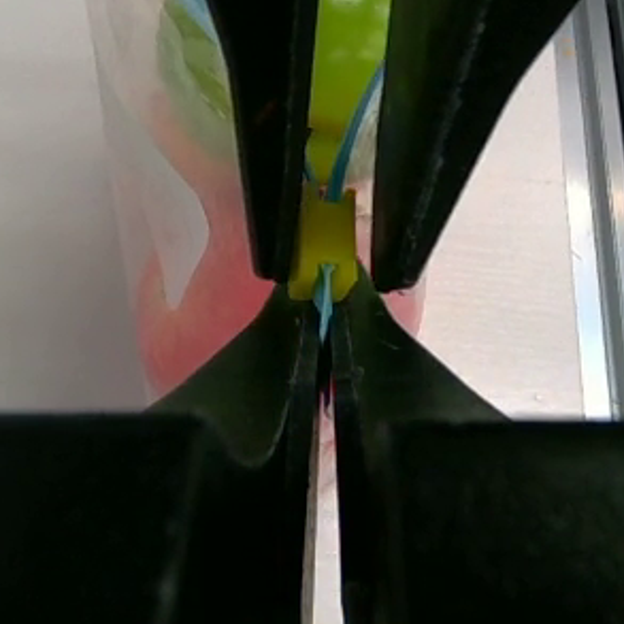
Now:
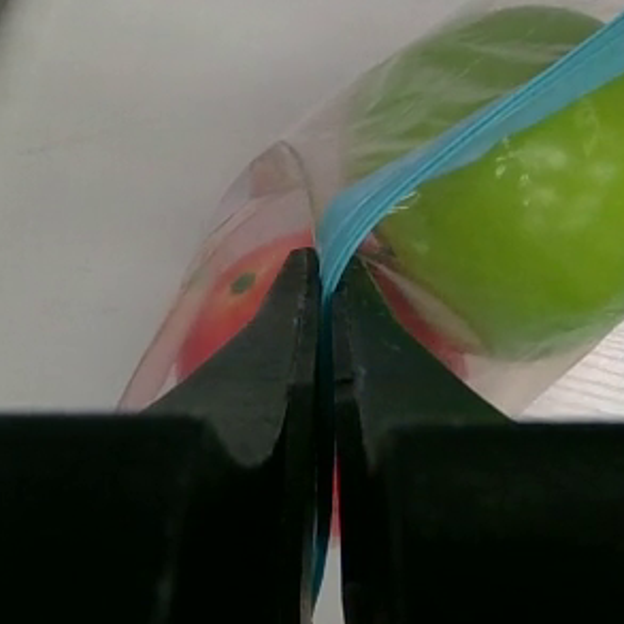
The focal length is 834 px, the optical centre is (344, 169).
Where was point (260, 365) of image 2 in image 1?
on the gripper
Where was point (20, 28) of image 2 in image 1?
out of view
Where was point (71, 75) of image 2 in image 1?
out of view
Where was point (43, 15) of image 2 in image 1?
out of view
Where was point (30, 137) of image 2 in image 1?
out of view
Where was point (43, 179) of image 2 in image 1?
out of view
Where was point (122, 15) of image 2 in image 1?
out of view
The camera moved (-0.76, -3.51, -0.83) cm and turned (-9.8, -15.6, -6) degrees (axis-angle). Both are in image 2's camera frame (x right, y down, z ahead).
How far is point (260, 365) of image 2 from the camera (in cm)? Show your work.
Match in image 1: it moves with the camera, so can't triangulate
Estimated depth ≈ 9.2 cm
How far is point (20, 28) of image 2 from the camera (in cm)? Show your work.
Match in image 1: out of view, so can't triangulate
Estimated depth ≈ 37.0 cm
